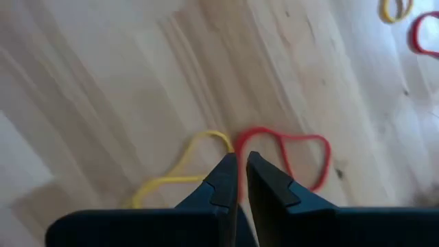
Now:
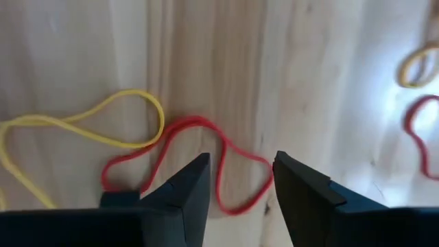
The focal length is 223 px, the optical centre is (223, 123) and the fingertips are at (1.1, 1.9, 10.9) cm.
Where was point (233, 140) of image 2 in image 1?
[284, 132]
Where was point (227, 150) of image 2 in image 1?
[284, 142]
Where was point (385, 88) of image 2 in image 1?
[379, 31]
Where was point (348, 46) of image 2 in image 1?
[330, 20]
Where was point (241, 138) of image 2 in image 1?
[289, 128]
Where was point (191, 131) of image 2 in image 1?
[252, 140]
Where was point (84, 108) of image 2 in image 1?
[175, 161]
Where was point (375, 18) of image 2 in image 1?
out of view
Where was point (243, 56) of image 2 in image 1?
[260, 69]
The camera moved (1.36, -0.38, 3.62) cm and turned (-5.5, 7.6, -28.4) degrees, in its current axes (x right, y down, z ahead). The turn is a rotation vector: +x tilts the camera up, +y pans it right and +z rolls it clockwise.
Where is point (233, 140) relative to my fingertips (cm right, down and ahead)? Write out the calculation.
Match in image 1: (284, 132)
Lens distortion: small
Without the rotation = (284, 132) rotated by (5.5, -7.6, 28.4) degrees = (248, 132)
Disparity in x = 248 - 233 = 15 px
Pixels from centre = 248 - 223 = 25 px
Depth = (focal length × move right - pixels from centre × move ahead) / disparity = (223 × 1.36 - 25 × 3.62) / 15 = (303.28 - 90.5) / 15 = 212.78 / 15 = 14.2 cm
Right of the camera = (x - centre x) × depth / focal length = (233 - 223) × 14.2 / 223 = 0.6 cm
Down from the camera = (y - centre y) × depth / focal length = (140 - 123) × 14.2 / 223 = 1.1 cm
Offset = (right, down, depth) - fingertips = (0.6, 1.1, 14.2) - (1.1, 1.9, 10.9) = (-0.5, -0.8, 3.3) cm
If I closed now, would that point be between the fingertips? no
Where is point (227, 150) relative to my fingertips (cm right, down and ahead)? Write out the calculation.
Match in image 1: (284, 142)
Lens distortion: small
Without the rotation = (284, 142) rotated by (5.5, -7.6, 28.4) degrees = (243, 140)
Disparity in x = 243 - 227 = 16 px
Pixels from centre = 243 - 223 = 20 px
Depth = (focal length × move right - pixels from centre × move ahead) / disparity = (223 × 1.36 - 20 × 3.62) / 16 = (303.28 - 72.4) / 16 = 230.88 / 16 = 14.4 cm
Right of the camera = (x - centre x) × depth / focal length = (227 - 223) × 14.4 / 223 = 0.3 cm
Down from the camera = (y - centre y) × depth / focal length = (150 - 123) × 14.4 / 223 = 1.7 cm
Offset = (right, down, depth) - fingertips = (0.3, 1.7, 14.4) - (1.1, 1.9, 10.9) = (-0.8, -0.2, 3.5) cm
If I closed now, would that point be between the fingertips? no
